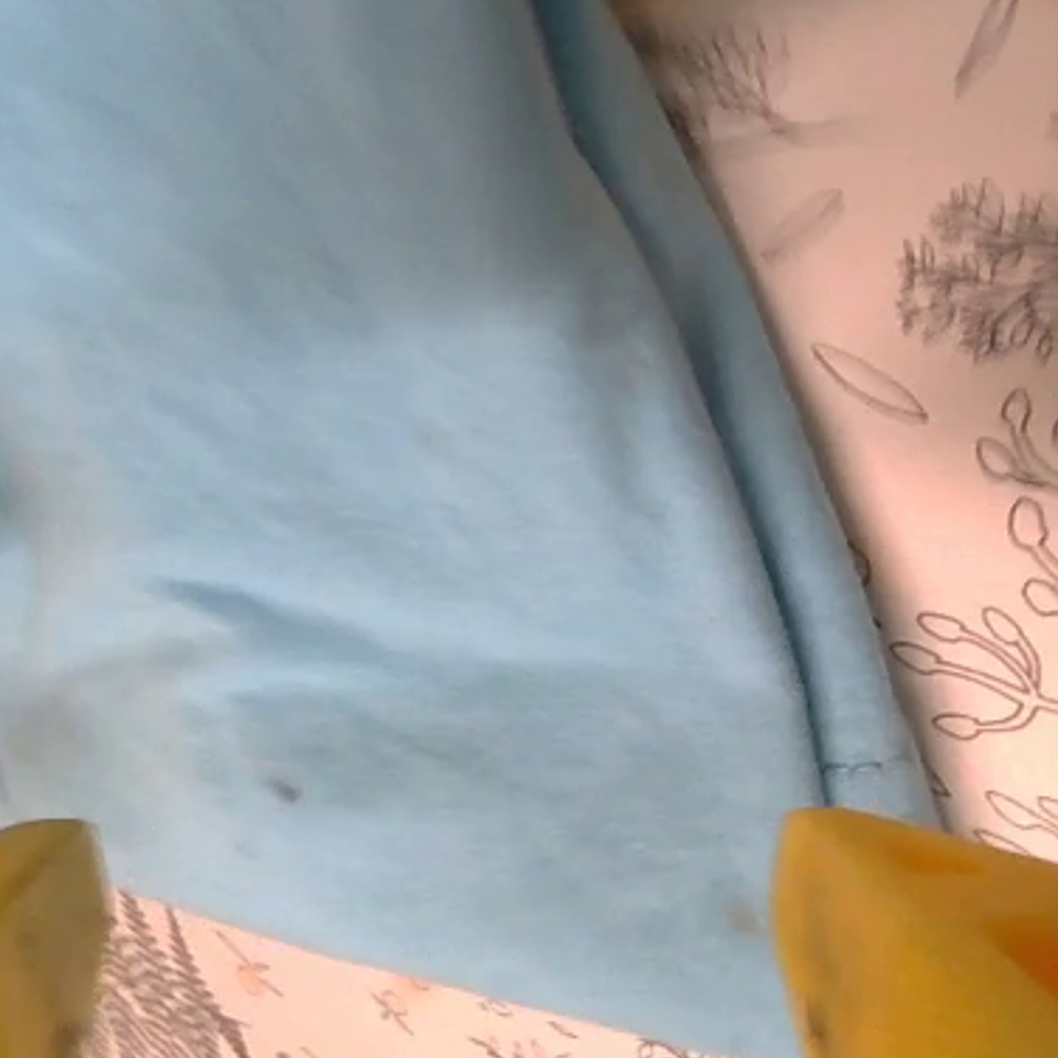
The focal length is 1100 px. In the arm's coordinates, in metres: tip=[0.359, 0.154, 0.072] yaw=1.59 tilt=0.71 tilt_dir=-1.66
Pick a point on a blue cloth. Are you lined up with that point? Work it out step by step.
Blue cloth: at (291, 392)
Where the gripper would land if lowered vertically: (706, 634)
Gap right in the image ≈ -0.056 m
Gap up in the image ≈ 0.022 m
Image right, in the arm's axes = (cos(yaw), sin(yaw)) = (cos(1.59), sin(1.59)) = (-0.019, 1.000)
Image up, in the arm's axes = (-sin(yaw), cos(yaw)) = (-1.000, -0.019)
Move = gap right × image right + gap up × image up = -0.056 × (-0.019, 1.000) + 0.022 × (-1.000, -0.019) = (-0.021, -0.056) m
Target = tip + move = (0.359, 0.154) + (-0.021, -0.056) = (0.338, 0.098) m
Distance to move = √((-0.021)² + (-0.056)²) = 0.060 m
Lined up (within 0.02 m)? 0.060 ≥ 0.02, so no
